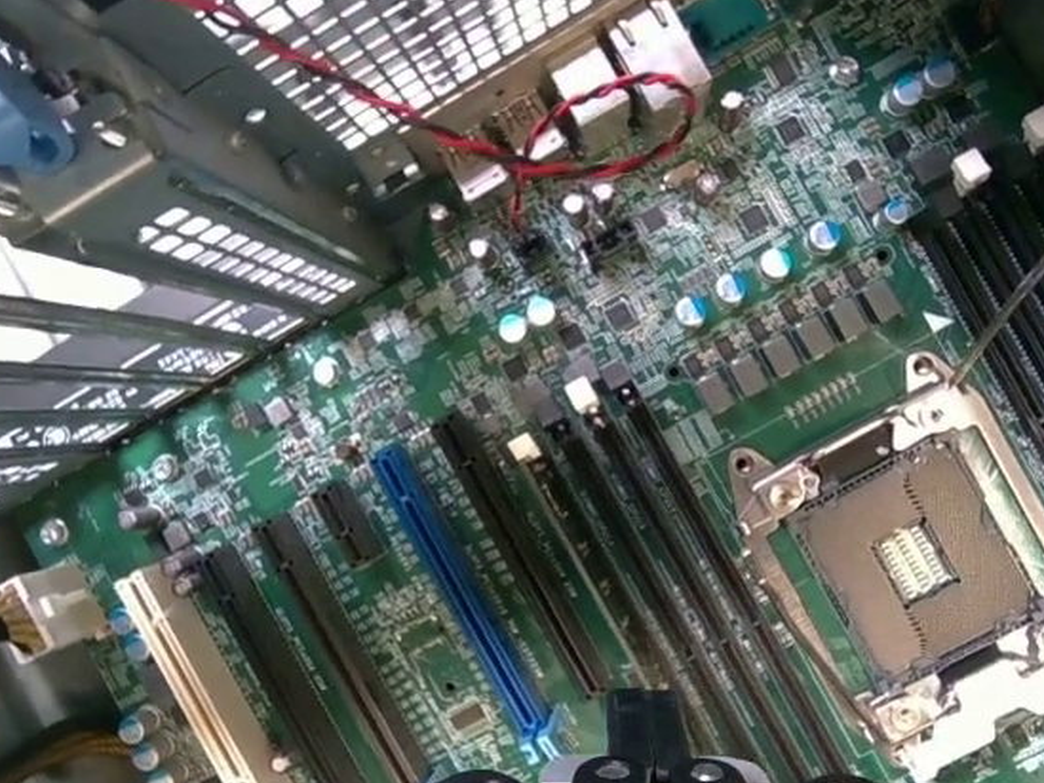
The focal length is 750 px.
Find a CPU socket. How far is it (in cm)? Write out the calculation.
Position in the image: (917, 553)
Endpoints: (847, 432), (1002, 722)
Apparent size = sqrt((1002 - 847)**2 + (722 - 432)**2) = 329 px
Actual size ~ 8.8 cm
Depth = focal length * actual size / apparent size = 750 * 8.8 / 329 = 20.1 cm
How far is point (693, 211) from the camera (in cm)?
21.3
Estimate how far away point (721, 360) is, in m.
0.21
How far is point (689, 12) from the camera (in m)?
0.20
